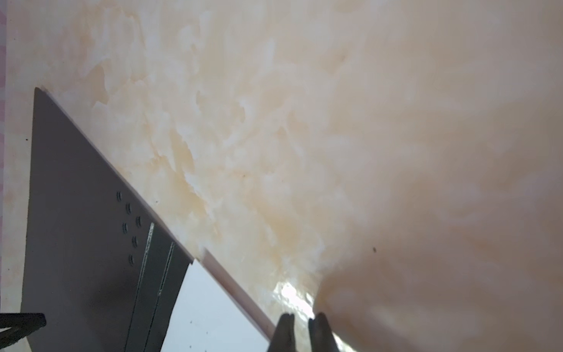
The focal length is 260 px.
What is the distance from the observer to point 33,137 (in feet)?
0.97

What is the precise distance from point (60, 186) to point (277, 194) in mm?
253

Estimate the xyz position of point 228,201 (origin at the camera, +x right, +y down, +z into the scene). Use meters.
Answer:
(-0.025, 0.012, 0.127)

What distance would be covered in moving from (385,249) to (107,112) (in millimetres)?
208

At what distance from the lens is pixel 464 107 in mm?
69

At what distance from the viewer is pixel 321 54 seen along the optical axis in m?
0.10

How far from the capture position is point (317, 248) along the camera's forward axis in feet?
0.33

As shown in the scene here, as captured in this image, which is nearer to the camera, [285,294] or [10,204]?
[285,294]

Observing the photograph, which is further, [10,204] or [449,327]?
[10,204]

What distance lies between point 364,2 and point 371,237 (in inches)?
2.92

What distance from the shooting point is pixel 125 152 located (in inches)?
7.29

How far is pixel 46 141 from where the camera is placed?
0.899ft

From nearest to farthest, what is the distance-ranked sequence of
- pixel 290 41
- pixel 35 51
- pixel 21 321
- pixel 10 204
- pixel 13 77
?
pixel 290 41 < pixel 21 321 < pixel 35 51 < pixel 13 77 < pixel 10 204

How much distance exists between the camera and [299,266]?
0.343 ft

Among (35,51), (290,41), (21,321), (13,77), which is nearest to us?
(290,41)

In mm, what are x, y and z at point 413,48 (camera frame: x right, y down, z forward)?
(41, -37, 77)

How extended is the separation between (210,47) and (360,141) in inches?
3.50

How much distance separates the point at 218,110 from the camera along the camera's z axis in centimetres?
12.8

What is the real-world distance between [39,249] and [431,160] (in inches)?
15.78

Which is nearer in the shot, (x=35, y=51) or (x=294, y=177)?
(x=294, y=177)

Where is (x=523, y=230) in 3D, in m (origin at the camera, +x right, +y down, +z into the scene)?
(0.064, 0.013, 0.062)

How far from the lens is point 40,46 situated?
10.87 inches

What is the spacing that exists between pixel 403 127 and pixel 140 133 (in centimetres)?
15.8
